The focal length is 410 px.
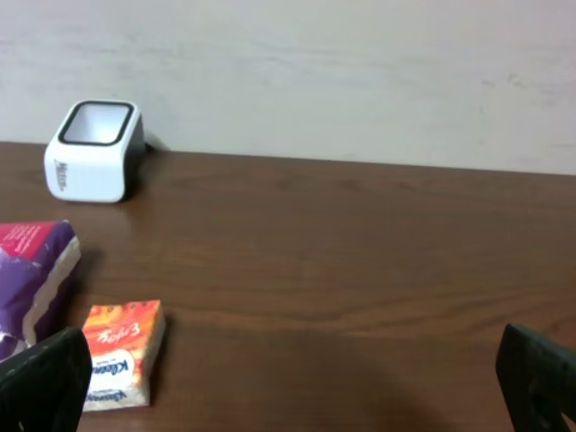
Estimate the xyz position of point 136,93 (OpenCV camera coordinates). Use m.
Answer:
(-0.211, -0.171, 0.563)

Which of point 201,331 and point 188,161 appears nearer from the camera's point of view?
point 201,331

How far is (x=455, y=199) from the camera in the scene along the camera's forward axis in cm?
52.9

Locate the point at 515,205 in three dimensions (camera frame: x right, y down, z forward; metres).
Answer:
(0.294, -0.014, 0.522)

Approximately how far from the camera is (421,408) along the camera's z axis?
26.6cm

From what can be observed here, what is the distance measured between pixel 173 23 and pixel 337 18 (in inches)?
8.28

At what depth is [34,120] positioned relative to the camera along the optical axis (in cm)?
58.4

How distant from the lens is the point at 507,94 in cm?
55.7

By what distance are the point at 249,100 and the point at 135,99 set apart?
0.524ft

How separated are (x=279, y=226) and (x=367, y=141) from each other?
0.753 feet

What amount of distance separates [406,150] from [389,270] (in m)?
0.269

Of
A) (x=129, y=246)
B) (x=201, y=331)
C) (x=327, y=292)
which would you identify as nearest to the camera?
(x=201, y=331)

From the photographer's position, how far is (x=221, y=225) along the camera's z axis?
443 mm

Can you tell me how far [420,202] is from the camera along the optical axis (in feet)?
1.684

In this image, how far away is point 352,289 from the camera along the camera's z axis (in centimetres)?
36.6

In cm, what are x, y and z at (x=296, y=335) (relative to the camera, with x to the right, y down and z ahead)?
(0.7, 9.3, 31.5)

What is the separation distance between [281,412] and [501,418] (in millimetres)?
144

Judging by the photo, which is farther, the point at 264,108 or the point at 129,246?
the point at 264,108

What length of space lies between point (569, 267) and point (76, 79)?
643mm

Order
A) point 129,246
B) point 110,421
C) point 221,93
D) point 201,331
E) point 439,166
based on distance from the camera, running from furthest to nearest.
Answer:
point 439,166
point 221,93
point 129,246
point 201,331
point 110,421

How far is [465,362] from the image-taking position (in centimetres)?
30.1

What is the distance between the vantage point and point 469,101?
56.4cm
